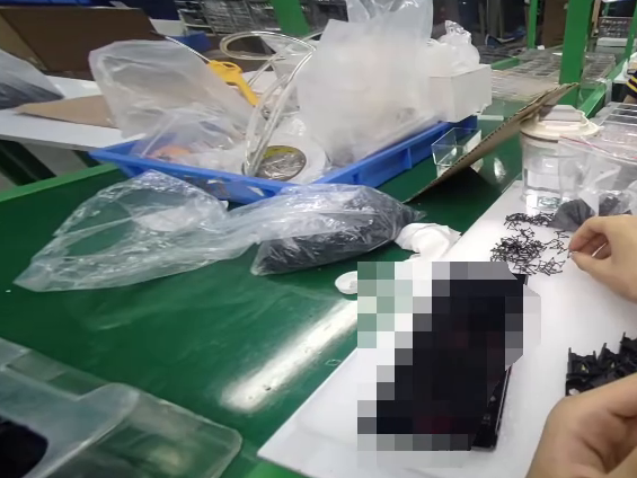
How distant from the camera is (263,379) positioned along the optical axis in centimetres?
33.8

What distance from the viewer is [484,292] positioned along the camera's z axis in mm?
258

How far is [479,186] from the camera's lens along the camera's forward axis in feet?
1.998

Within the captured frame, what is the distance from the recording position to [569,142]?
27.1 centimetres

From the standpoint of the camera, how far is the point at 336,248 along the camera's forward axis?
409 millimetres

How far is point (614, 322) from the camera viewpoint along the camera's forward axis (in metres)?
0.216

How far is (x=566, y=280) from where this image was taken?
0.270 m

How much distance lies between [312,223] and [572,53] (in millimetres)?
595

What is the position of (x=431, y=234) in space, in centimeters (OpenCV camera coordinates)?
(11.0, -0.5, 40.3)

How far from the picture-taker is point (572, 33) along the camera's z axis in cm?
49.4

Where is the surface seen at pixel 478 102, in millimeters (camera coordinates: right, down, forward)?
(280, -366, 669)

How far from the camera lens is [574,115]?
1.072ft

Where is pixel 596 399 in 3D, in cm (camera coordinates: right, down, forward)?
(10.3, 9.1, 12.2)
